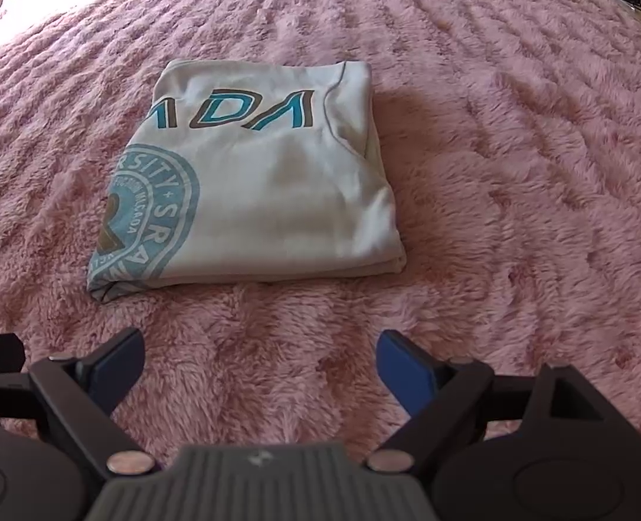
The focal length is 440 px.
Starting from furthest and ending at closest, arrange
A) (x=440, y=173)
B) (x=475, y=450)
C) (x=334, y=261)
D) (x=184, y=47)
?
(x=184, y=47) > (x=440, y=173) > (x=334, y=261) > (x=475, y=450)

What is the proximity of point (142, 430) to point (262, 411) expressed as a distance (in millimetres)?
81

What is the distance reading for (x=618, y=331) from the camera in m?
0.255

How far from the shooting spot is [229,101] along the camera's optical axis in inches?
17.53

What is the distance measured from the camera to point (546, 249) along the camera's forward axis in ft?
1.021

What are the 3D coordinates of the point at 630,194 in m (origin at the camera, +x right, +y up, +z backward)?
(0.296, 0.055, -0.339)

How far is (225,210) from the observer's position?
0.326m

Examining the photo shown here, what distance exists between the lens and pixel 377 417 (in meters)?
0.258

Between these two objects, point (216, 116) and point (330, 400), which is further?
point (216, 116)

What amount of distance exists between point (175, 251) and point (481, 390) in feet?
0.888

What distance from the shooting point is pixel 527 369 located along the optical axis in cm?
25.5

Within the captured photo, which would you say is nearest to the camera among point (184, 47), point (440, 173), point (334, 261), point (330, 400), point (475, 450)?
point (475, 450)

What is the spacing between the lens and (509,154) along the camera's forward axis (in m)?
0.390

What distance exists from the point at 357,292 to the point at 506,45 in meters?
0.461

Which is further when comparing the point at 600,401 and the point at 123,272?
the point at 123,272

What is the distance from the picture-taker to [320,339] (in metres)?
0.286

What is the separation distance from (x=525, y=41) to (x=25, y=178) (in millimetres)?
705

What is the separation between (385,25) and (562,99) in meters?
0.291

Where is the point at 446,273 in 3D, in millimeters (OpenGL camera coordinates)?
(92, -10, -313)

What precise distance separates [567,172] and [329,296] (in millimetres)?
259

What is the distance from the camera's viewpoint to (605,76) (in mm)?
468

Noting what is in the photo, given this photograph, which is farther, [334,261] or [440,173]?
[440,173]

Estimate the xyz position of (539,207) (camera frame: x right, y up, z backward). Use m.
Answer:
(0.187, 0.041, -0.341)
